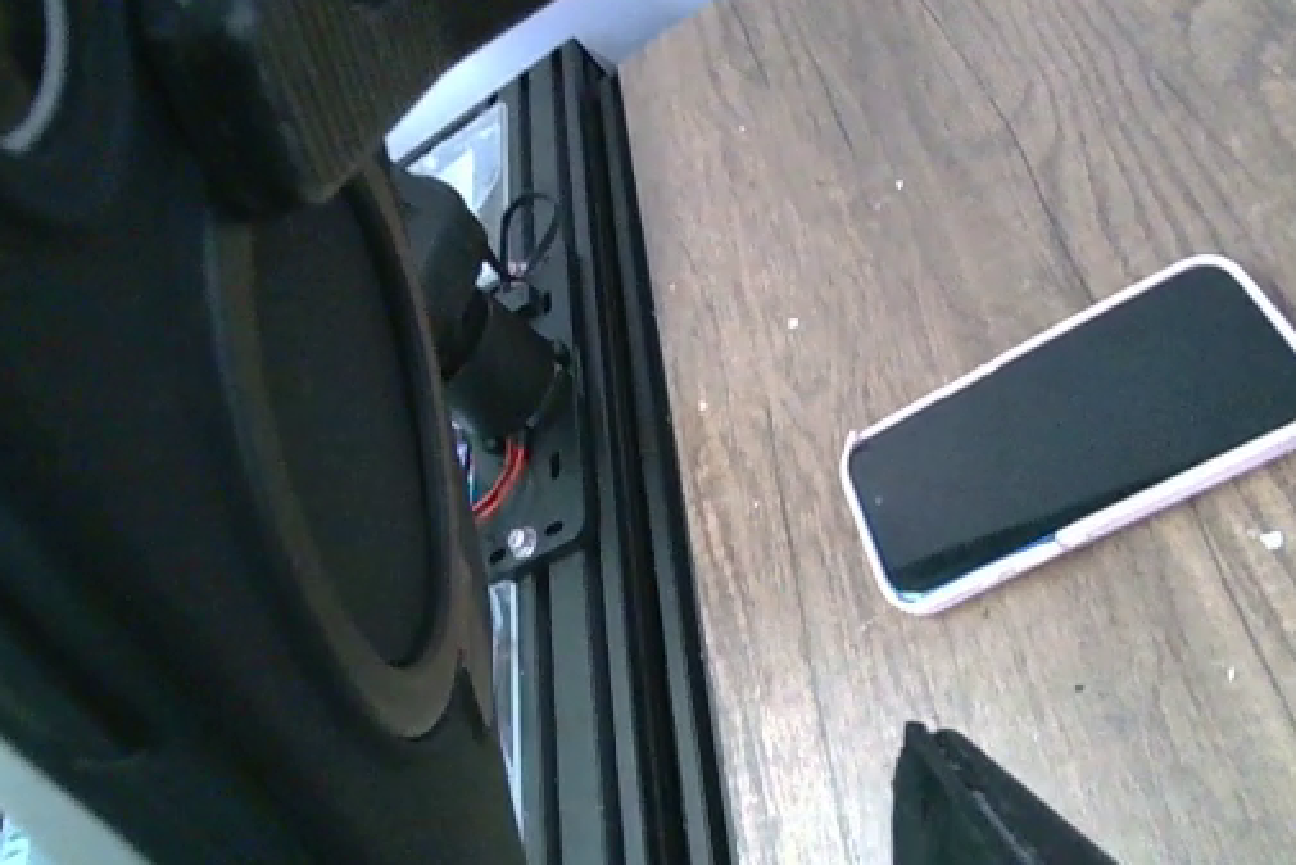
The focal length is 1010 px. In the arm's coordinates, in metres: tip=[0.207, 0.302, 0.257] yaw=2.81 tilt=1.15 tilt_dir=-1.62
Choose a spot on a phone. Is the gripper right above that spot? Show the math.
Phone: pixel (1179, 383)
Where the gripper would land: (668, 790)
Offset right in the image ≈ 0.056 m
Offset up in the image ≈ 0.175 m
Image right, in the arm's axes = (cos(yaw), sin(yaw)) = (cos(2.81), sin(2.81)) = (-0.946, 0.326)
Image up, in the arm's axes = (-sin(yaw), cos(yaw)) = (-0.326, -0.946)
Move = offset right × image right + offset up × image up = 0.056 × (-0.946, 0.326) + 0.175 × (-0.326, -0.946) = (-0.110, -0.147) m
Goal = tip + move = (0.207, 0.302) + (-0.110, -0.147) = (0.097, 0.155) m
Distance to move = √((-0.110)² + (-0.147)²) = 0.184 m
Lined up (within 0.02 m)? 0.184 ≥ 0.02, so no
